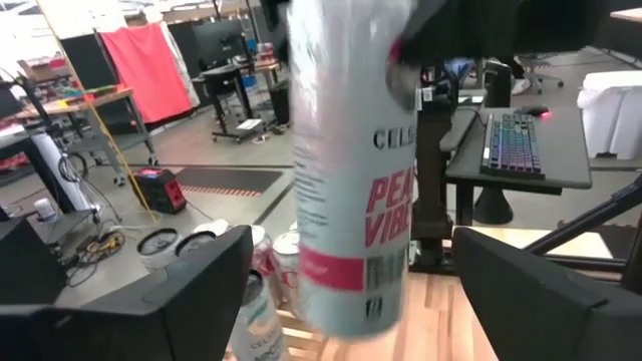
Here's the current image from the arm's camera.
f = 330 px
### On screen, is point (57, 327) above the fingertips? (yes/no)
No.

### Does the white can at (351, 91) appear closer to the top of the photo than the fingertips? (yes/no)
Yes.

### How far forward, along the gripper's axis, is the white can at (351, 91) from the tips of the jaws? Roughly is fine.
0.03 m along the approach axis.

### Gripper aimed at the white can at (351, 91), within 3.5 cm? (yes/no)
No

